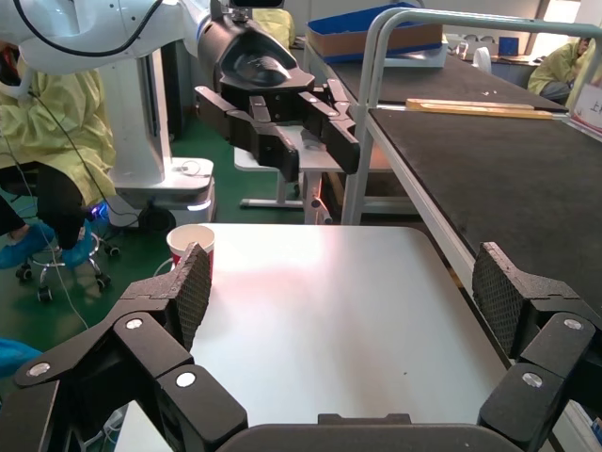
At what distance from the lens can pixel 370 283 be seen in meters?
0.81

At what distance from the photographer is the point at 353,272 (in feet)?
2.76

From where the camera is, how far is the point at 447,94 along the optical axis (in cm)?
124.6

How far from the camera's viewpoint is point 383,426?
6.5 cm

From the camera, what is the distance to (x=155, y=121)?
200.5 cm

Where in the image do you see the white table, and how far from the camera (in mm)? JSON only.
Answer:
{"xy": [335, 312], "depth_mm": 743}

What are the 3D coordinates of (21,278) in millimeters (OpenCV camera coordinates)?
(-1335, 250, 1980)

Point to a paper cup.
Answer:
[192, 237]

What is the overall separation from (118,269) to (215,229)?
4.388 feet

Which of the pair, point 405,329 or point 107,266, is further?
point 107,266

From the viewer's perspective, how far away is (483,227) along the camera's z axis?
0.58 metres

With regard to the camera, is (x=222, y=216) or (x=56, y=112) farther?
(x=222, y=216)

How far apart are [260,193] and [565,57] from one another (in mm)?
3081

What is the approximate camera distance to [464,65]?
5.528 ft

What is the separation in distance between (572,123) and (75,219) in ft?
5.45

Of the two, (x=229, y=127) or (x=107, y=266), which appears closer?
(x=229, y=127)

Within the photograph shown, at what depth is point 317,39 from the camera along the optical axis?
5.249 ft

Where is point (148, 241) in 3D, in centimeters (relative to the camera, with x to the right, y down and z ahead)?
(-84.0, 8.6, 228.1)

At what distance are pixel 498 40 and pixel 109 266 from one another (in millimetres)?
4313
